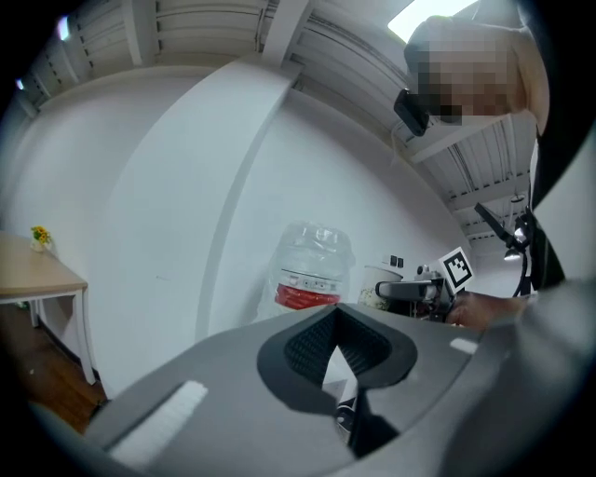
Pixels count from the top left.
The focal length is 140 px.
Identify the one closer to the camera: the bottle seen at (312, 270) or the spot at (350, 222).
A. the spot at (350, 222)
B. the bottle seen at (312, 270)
B. the bottle seen at (312, 270)
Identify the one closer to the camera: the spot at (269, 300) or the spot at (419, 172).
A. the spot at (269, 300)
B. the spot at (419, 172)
A. the spot at (269, 300)
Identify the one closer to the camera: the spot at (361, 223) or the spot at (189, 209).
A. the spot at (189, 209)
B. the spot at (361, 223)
A. the spot at (189, 209)
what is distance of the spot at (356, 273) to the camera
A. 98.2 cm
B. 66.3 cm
A. 98.2 cm
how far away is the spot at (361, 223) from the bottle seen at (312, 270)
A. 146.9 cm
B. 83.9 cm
B. 83.9 cm
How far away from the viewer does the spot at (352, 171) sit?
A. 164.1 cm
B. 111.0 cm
B. 111.0 cm
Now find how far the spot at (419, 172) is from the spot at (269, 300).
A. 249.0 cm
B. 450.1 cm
A. 249.0 cm
